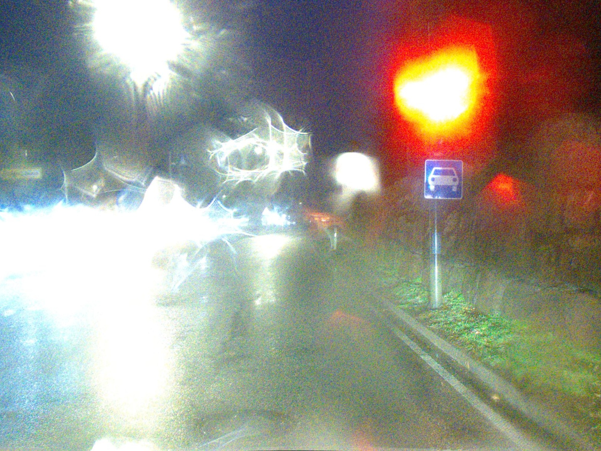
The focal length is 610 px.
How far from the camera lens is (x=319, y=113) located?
2432cm

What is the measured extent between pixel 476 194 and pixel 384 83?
2263 millimetres

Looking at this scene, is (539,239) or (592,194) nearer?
(592,194)

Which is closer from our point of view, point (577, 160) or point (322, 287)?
point (577, 160)

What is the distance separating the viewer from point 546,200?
716cm

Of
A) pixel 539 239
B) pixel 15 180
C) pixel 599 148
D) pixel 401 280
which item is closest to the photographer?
pixel 599 148

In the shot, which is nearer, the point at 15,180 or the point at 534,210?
the point at 534,210

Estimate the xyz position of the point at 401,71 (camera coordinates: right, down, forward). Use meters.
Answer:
(1.60, -2.33, 9.66)

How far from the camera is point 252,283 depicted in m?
14.9

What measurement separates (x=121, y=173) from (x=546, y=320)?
73.1 metres

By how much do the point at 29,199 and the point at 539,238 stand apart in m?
16.0

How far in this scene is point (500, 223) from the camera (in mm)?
9450

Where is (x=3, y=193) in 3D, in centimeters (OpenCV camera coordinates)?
(-907, -93, 1841)

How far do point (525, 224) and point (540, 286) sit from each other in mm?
898

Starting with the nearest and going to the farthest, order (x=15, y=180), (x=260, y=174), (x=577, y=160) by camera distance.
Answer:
1. (x=577, y=160)
2. (x=15, y=180)
3. (x=260, y=174)

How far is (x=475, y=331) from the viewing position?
743 cm

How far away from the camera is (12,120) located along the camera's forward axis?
1832 centimetres

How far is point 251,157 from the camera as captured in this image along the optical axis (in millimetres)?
70305

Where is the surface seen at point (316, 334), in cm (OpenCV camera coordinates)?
(21, 142, 833)

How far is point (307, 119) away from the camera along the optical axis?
24.2 meters

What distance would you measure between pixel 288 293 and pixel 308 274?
16.0 ft

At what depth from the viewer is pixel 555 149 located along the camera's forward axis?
7152mm

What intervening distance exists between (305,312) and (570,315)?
4.83 meters
